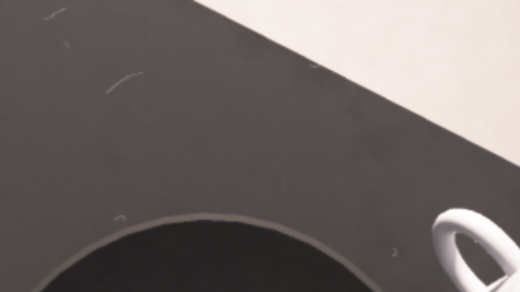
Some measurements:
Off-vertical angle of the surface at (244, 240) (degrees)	22
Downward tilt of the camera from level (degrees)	65
